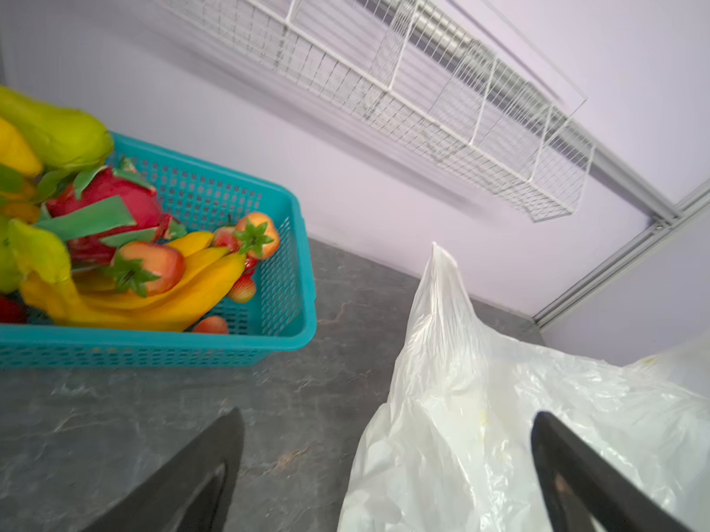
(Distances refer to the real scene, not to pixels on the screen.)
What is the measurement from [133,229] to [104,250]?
0.031 meters

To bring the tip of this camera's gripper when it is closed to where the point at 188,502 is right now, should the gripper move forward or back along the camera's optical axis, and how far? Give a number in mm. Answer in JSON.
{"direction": "back", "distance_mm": 18}

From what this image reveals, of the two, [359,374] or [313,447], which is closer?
[313,447]

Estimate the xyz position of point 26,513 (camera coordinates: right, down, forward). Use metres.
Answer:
(-0.238, 0.169, 0.243)

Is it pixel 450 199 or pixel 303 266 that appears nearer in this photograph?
pixel 303 266

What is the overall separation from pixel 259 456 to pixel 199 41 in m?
0.490

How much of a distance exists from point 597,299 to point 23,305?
41.57 inches

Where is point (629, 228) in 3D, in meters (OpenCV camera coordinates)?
(0.665, -0.085, 0.671)

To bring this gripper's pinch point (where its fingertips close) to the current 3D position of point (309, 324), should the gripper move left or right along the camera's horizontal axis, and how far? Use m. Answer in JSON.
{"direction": "left", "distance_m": 0.054}

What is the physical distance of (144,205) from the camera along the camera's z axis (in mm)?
346

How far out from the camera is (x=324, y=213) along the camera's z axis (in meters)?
0.597

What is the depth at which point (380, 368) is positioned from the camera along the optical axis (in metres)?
0.473

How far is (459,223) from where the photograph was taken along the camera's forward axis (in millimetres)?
633

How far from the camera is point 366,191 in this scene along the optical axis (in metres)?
0.574

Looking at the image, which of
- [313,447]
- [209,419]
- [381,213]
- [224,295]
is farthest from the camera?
[381,213]

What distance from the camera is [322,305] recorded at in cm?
49.8

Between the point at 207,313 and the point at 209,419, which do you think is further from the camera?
the point at 207,313

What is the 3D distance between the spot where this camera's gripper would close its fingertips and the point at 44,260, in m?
0.270

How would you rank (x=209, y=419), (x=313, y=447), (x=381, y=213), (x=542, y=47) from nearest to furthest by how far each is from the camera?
(x=209, y=419) → (x=313, y=447) → (x=542, y=47) → (x=381, y=213)

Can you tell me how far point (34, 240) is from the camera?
22.6 cm

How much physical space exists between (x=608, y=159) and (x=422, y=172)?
34.5 cm

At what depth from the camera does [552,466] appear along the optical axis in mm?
79

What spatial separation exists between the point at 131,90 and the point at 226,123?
124 millimetres

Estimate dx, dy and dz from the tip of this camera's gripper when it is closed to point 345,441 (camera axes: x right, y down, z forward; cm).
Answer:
(-1.7, 15.3, 28.1)

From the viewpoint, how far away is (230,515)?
0.943 ft

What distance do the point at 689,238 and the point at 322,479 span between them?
0.889 meters

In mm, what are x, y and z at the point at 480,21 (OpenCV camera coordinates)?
(173, -313, 392)
